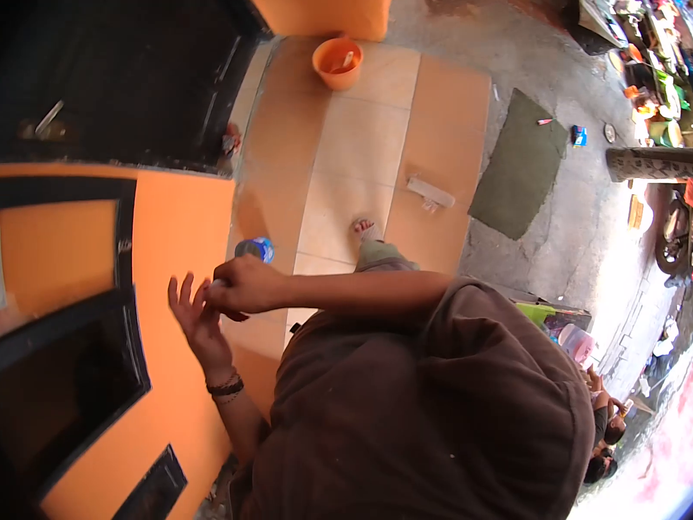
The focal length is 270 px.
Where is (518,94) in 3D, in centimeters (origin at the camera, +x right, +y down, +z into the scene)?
(94.8, -92.7, 105.1)

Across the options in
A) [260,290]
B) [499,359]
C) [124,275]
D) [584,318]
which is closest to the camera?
[499,359]

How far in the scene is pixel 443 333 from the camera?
0.794 ft

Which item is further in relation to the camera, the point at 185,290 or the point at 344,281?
the point at 185,290

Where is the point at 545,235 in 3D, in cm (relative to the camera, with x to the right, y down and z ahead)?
(111.6, -13.2, 119.2)

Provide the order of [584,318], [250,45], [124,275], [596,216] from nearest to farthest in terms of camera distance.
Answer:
[124,275]
[584,318]
[250,45]
[596,216]

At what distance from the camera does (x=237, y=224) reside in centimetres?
129.9

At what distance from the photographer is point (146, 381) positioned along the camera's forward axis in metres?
0.758

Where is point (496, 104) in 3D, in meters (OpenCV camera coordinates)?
(0.778, -0.818, 1.068)

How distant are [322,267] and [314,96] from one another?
0.885 metres

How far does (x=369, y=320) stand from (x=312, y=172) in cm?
105.7

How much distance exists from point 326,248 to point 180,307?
96.7cm

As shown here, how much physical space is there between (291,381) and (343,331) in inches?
3.56

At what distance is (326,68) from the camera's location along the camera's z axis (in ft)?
3.312

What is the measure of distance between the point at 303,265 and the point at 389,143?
0.722 m

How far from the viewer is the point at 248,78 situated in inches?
44.28

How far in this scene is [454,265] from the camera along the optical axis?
4.134ft

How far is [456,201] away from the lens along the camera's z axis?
1.165 metres

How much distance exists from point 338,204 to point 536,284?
46.93 inches

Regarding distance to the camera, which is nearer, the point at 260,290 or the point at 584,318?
the point at 260,290

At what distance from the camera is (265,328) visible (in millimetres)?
1381

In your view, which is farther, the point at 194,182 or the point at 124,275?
the point at 194,182

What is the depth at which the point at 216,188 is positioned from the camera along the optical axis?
1060 millimetres
